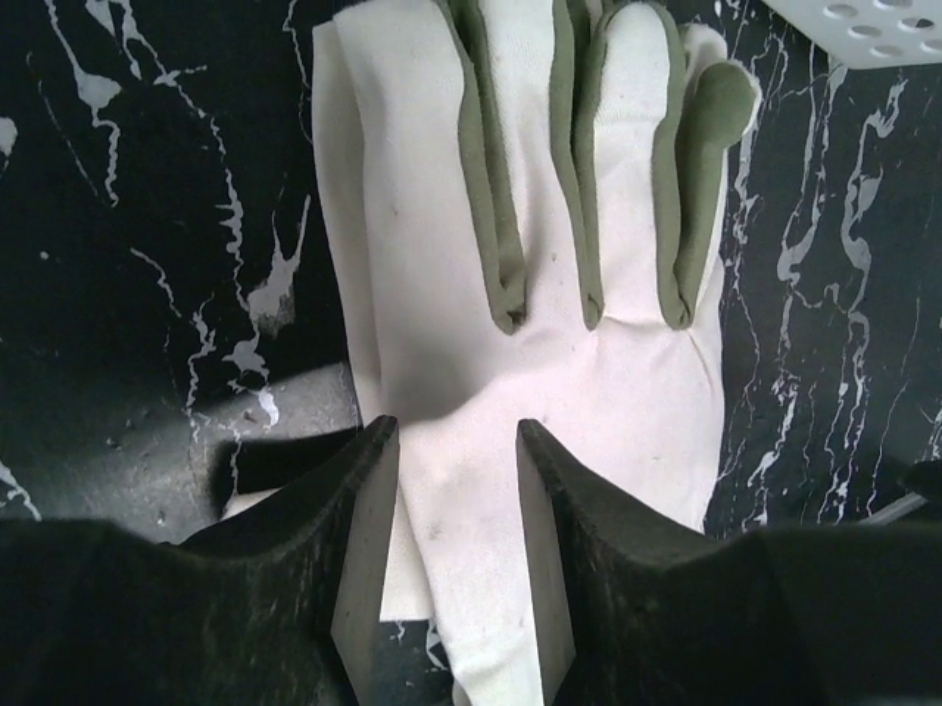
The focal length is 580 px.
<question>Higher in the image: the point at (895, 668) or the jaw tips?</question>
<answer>the jaw tips</answer>
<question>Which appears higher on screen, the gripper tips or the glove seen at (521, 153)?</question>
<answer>the glove seen at (521, 153)</answer>
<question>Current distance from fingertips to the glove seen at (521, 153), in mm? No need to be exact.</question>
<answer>72 mm</answer>
